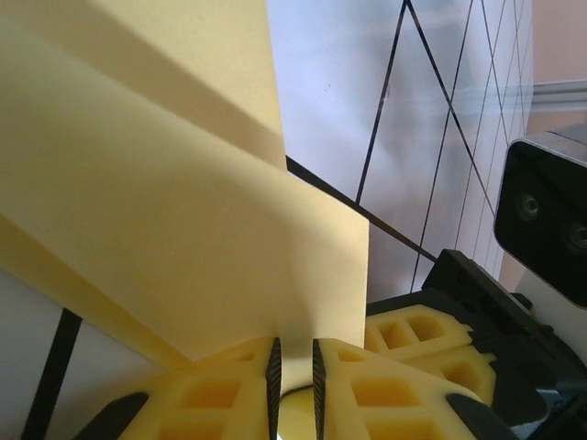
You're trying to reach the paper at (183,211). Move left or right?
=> That's left.
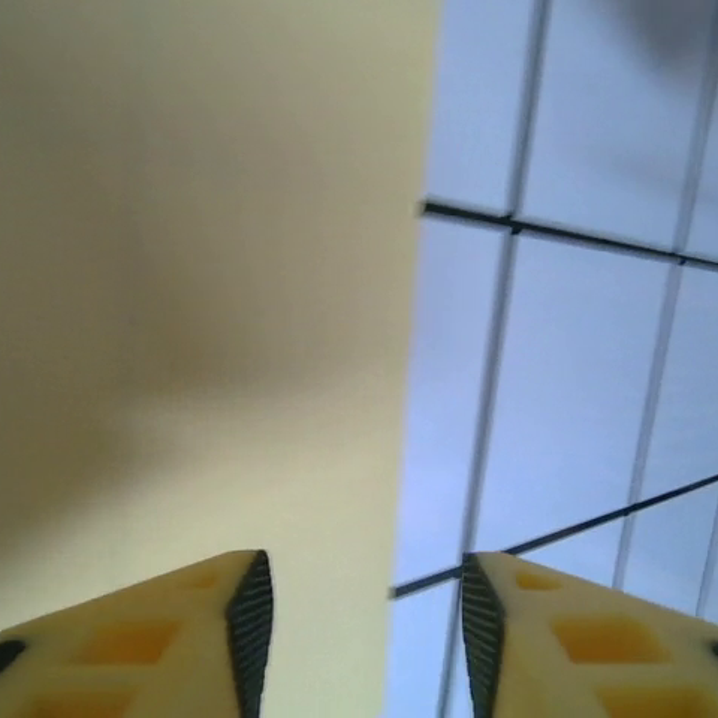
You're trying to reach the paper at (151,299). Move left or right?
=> That's left.
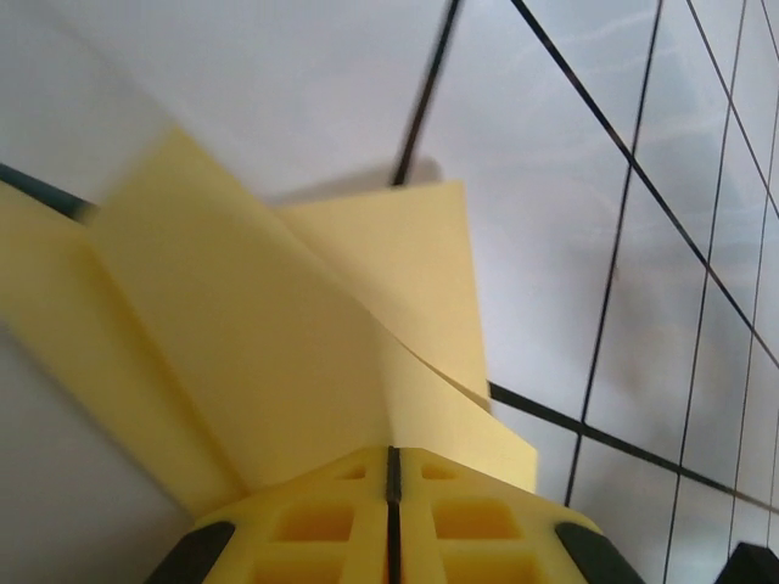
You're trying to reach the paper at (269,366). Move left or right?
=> That's left.
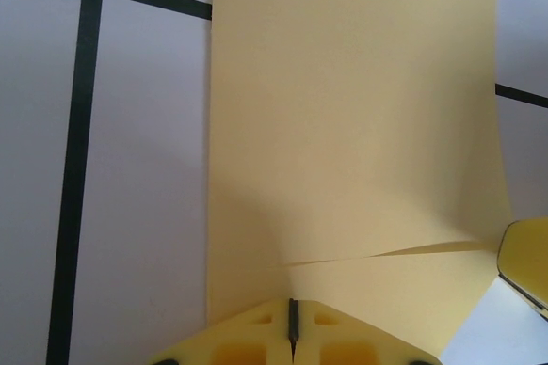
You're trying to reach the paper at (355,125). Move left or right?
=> That's right.
